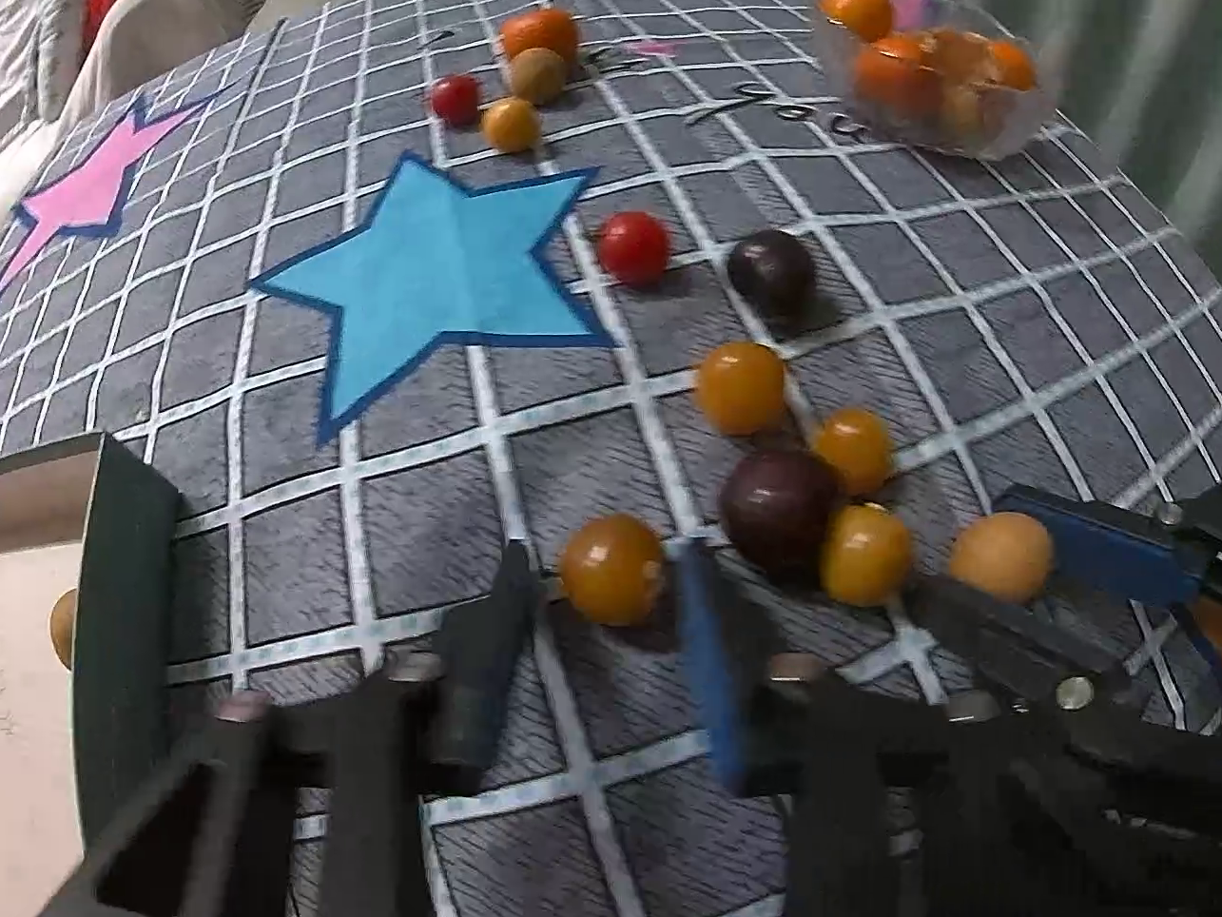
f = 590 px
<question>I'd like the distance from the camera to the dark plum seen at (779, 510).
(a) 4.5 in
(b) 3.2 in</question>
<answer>(a)</answer>
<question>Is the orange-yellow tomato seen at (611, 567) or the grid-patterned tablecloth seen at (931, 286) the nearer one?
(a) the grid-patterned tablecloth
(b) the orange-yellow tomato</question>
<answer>(b)</answer>
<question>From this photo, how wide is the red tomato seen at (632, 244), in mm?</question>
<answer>22 mm</answer>
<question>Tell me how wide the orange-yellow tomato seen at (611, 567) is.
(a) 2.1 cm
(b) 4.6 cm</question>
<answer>(a)</answer>
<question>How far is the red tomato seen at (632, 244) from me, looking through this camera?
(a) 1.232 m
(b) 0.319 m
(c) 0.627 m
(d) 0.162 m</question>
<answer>(d)</answer>
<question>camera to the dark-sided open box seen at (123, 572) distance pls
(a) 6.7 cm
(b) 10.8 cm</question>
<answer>(b)</answer>
